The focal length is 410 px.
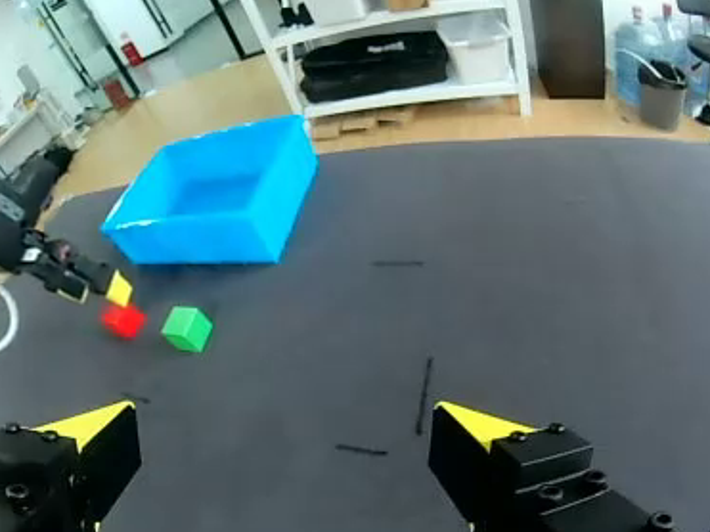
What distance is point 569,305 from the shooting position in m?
0.28

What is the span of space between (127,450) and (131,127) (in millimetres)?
3827

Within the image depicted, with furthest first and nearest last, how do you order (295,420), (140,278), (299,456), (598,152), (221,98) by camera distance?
1. (221,98)
2. (140,278)
3. (598,152)
4. (295,420)
5. (299,456)

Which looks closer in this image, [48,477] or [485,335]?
[48,477]

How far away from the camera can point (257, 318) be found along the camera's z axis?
35.7cm

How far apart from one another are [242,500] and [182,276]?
26.6 cm

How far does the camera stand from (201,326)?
1.135ft

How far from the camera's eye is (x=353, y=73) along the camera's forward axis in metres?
1.78

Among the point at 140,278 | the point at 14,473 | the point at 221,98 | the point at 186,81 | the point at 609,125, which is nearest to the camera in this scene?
the point at 14,473

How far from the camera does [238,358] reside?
0.33m

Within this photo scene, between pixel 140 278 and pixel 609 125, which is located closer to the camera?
pixel 140 278

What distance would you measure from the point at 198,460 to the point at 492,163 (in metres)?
0.40

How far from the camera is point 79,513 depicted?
65mm

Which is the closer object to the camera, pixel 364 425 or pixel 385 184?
pixel 364 425

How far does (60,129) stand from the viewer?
3.41m

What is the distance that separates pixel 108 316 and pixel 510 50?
182.2 centimetres

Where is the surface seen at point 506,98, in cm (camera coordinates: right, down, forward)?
(76.8, -81.7, 179.0)

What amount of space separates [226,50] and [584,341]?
4007 mm

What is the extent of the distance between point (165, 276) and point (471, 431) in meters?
0.42

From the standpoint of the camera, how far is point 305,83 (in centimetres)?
185.9

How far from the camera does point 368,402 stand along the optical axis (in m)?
0.28

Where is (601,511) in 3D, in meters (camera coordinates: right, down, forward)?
(0.053, 0.049, 0.060)

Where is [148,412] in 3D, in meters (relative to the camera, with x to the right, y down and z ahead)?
(-0.184, 0.134, 0.316)
